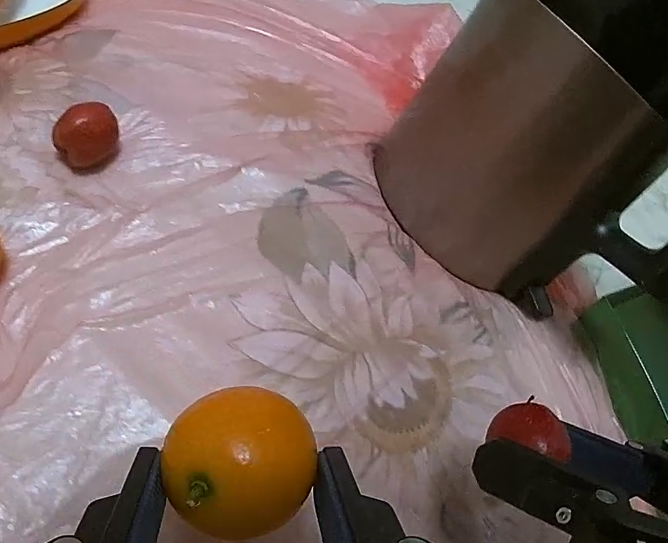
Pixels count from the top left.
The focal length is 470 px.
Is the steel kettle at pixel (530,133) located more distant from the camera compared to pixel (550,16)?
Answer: yes
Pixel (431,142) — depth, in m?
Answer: about 0.26 m
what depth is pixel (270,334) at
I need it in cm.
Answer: about 18 cm
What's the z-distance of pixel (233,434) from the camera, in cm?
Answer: about 10 cm
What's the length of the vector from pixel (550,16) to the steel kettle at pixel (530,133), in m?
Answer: about 0.06 m
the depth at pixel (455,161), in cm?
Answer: about 25 cm
